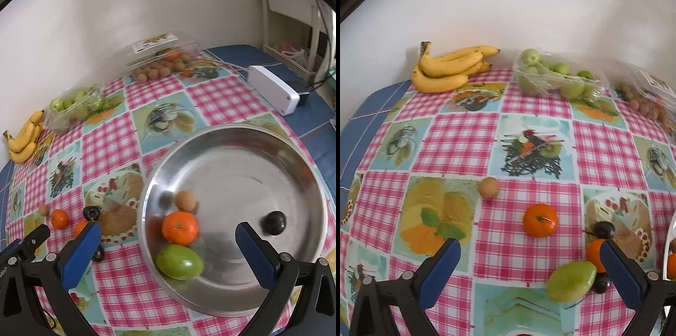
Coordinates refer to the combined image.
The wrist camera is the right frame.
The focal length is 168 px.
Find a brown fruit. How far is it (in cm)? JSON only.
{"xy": [488, 187], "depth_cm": 18.8}
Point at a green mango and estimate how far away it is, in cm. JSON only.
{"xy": [570, 281], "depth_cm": 13.7}
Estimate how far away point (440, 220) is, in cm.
18.6
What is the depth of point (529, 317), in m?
0.15
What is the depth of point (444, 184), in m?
0.21
